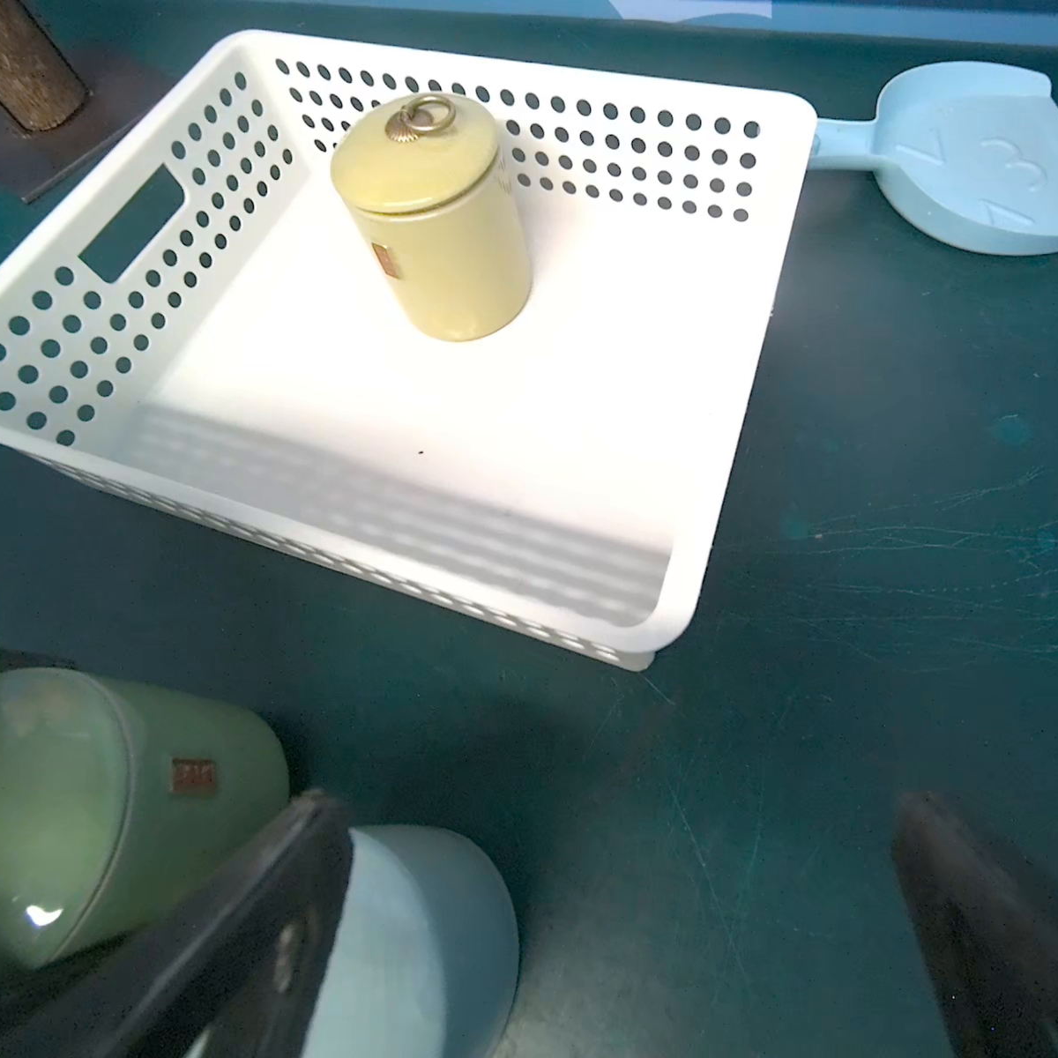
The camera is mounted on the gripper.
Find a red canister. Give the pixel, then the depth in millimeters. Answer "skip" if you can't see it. skip
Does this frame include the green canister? yes
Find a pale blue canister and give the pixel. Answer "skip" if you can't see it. (405, 925)
